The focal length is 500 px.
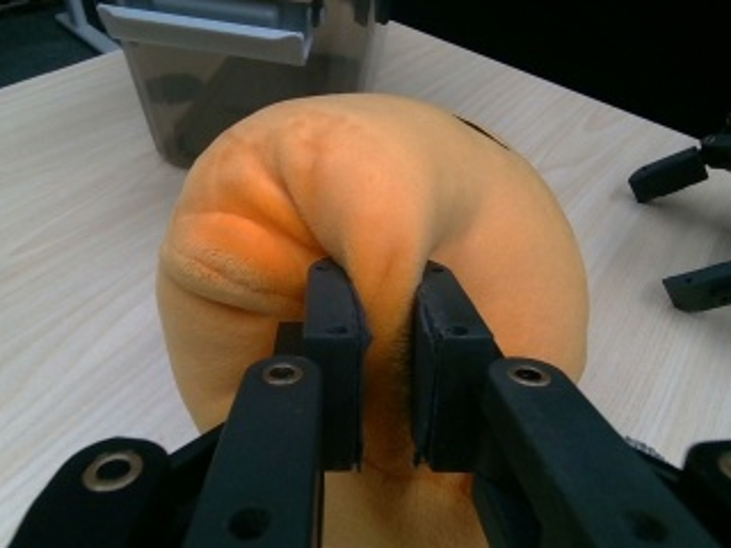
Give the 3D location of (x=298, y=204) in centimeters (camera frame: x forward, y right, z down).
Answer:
(10.1, -1.4, -1.4)

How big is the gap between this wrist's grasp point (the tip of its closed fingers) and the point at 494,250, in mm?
31

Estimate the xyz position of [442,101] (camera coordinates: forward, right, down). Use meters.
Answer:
(0.407, 0.061, -0.140)

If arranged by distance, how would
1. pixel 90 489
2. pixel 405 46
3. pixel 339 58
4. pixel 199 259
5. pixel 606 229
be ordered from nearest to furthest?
1. pixel 90 489
2. pixel 199 259
3. pixel 339 58
4. pixel 606 229
5. pixel 405 46

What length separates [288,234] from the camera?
10.4cm

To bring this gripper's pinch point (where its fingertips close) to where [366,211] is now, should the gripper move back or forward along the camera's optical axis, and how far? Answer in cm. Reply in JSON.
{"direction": "back", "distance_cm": 2.0}

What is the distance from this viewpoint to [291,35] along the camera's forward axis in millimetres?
205

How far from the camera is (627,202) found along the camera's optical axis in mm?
342

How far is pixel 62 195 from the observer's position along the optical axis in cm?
28.2

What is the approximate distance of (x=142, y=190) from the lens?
29.3cm

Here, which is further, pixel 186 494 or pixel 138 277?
pixel 138 277

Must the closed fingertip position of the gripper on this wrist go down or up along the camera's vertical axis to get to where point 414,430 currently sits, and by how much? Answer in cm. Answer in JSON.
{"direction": "down", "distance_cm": 2.1}

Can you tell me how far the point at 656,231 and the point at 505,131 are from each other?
129 millimetres

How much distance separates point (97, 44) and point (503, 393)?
211.6 centimetres

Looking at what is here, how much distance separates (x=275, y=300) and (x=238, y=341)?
1.6cm

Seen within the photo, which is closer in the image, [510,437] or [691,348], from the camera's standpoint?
[510,437]

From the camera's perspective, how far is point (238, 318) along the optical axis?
4.22 inches

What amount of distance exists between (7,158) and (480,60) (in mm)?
395

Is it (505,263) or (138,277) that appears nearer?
(505,263)

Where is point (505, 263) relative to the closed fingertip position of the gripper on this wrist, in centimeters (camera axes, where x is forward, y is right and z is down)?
(0.3, 3.0, -1.0)

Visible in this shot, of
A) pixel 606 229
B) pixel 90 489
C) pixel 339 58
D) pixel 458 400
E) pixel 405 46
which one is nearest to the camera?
pixel 90 489

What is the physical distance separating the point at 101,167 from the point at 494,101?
1.001 feet

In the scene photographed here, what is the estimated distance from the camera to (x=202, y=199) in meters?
0.108

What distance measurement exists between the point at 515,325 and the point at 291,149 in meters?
0.064

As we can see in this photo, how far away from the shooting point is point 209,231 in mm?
102

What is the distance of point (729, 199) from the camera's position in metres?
0.358

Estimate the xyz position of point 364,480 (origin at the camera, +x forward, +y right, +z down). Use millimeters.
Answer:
(99, 0, 41)
